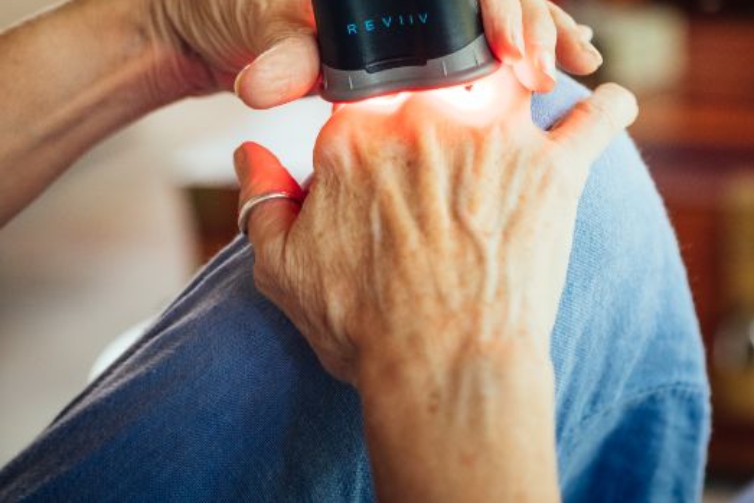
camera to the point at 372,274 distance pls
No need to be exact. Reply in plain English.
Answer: The point at 372,274 is at a depth of 0.66 m.
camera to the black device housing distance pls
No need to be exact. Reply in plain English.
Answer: The black device housing is at a depth of 0.68 m.
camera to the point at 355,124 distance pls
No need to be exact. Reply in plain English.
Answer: The point at 355,124 is at a depth of 0.68 m.
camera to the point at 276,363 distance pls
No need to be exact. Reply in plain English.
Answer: The point at 276,363 is at a depth of 0.67 m.
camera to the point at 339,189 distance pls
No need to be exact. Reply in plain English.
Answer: The point at 339,189 is at a depth of 0.67 m.
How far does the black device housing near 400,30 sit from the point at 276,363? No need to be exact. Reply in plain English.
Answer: The point at 276,363 and the black device housing near 400,30 are 0.13 m apart.
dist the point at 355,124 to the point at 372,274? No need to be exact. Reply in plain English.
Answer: Measured point to point, the point at 355,124 and the point at 372,274 are 0.06 m apart.
